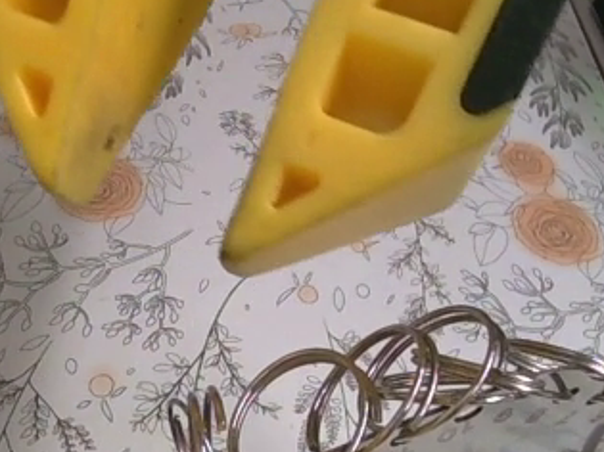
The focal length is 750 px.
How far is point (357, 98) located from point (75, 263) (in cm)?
22.2

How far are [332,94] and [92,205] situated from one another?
0.784 ft

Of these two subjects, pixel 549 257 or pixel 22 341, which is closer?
pixel 22 341

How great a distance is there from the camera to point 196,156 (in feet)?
1.126

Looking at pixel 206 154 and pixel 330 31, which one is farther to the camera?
pixel 206 154

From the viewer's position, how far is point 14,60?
0.096 metres

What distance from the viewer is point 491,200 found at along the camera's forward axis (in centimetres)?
35.4

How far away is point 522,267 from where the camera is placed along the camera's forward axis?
33.0 cm

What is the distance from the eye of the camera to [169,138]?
34.7 cm

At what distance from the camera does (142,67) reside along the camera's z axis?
115 mm

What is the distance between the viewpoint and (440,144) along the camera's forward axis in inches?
3.48

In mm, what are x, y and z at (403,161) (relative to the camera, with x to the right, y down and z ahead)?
(11, -7, 89)

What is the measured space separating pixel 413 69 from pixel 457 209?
0.864 ft

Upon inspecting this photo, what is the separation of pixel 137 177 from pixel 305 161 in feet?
0.817

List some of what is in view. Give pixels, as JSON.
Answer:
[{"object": "keyring", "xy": [384, 382]}]

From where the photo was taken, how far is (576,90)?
1.364 ft

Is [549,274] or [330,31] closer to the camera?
[330,31]

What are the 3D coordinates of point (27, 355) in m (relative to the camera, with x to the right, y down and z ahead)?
(-0.101, 0.048, 0.263)
